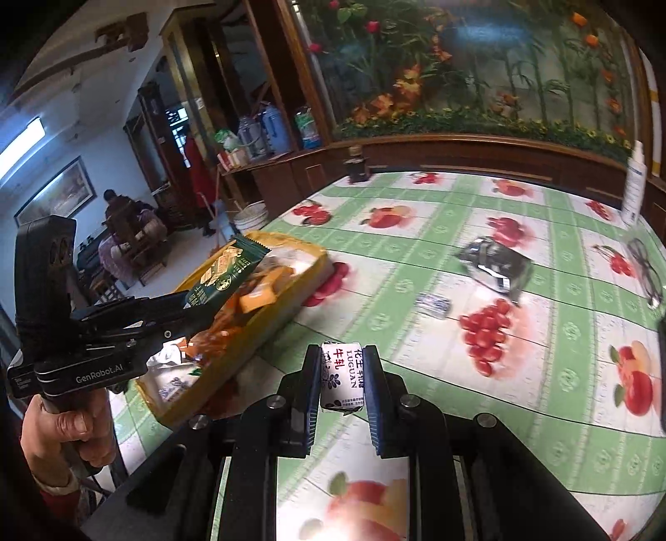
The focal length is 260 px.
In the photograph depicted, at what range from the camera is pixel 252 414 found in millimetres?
66

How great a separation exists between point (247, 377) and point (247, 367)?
0.52 inches

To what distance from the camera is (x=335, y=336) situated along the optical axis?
26.4 centimetres

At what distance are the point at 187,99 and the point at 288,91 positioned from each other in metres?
1.15

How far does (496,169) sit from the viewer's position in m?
0.93

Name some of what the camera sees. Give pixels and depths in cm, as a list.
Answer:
- small white nougat candy (341, 380): 10.4 cm
- small blue-and-white wrapped sweet (433, 303): 24.0 cm
- crumpled silver foil pouch (495, 263): 24.2 cm

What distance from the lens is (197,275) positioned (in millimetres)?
369

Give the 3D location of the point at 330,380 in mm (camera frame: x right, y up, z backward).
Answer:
(-4, -40, -104)

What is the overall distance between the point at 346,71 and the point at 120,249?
2949mm

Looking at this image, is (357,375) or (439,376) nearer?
(357,375)

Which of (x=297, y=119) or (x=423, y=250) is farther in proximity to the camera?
(x=297, y=119)

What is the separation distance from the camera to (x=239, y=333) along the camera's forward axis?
246mm

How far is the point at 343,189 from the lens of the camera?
59.8 centimetres

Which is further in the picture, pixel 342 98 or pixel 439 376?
pixel 342 98

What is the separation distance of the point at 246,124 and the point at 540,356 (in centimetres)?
189.7

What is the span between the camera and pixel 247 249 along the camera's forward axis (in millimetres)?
191

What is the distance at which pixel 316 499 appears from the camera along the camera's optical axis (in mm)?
141

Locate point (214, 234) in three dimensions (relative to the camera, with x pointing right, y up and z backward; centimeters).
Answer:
(-155.6, 64.8, -288.6)
